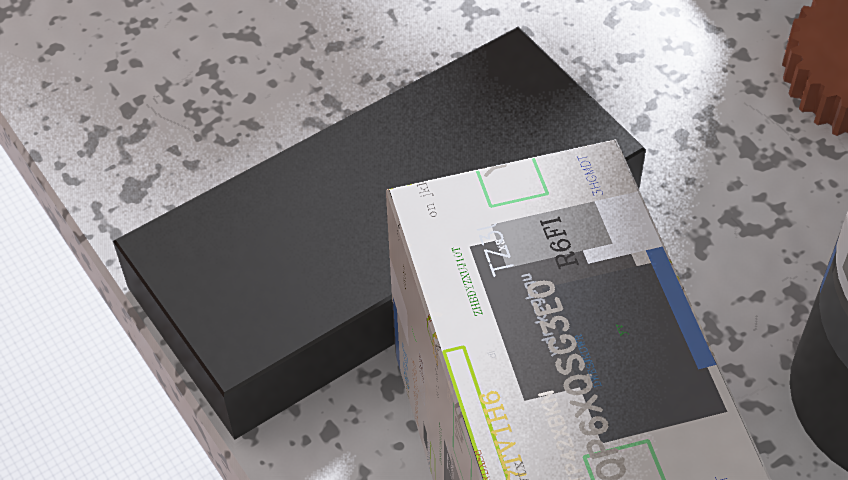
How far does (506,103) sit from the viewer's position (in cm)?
42.9

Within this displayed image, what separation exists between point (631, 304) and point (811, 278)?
11.8 cm

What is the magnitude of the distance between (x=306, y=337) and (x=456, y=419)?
80 mm

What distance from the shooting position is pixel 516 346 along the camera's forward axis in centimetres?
31.7

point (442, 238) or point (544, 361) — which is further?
point (442, 238)

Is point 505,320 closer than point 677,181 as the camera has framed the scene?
Yes

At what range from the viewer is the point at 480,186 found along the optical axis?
344 millimetres

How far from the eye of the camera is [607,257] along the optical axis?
13.03 inches

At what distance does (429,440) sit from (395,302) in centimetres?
3.7

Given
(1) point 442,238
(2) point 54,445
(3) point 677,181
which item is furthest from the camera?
(2) point 54,445

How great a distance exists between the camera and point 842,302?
348 millimetres

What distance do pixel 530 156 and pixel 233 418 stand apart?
11.5 cm

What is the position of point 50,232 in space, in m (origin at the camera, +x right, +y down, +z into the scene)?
(-0.401, -0.008, 1.530)

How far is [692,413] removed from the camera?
307 millimetres

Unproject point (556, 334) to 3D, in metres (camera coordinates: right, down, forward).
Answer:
(0.030, 0.021, 0.319)

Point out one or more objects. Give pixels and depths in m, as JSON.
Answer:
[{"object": "box", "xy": [315, 226], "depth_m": 0.403}]

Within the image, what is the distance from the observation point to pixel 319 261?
396mm

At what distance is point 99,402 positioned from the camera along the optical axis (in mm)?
1406
